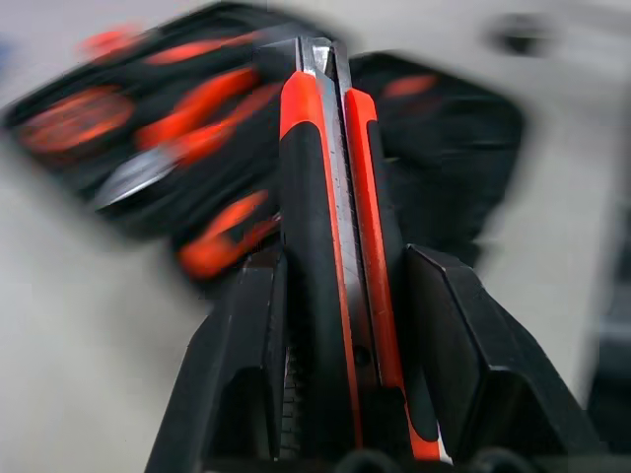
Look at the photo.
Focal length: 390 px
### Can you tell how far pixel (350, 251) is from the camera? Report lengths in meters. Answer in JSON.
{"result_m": 0.097}

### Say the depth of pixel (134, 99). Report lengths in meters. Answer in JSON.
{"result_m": 0.260}

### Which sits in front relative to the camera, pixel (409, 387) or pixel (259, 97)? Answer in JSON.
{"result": "pixel (409, 387)"}

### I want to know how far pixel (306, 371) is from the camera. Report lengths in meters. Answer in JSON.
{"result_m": 0.081}

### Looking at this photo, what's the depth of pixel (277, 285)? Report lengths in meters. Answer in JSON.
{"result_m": 0.079}

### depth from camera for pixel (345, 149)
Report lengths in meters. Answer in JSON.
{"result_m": 0.115}

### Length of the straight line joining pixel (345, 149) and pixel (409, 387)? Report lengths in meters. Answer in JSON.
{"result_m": 0.067}

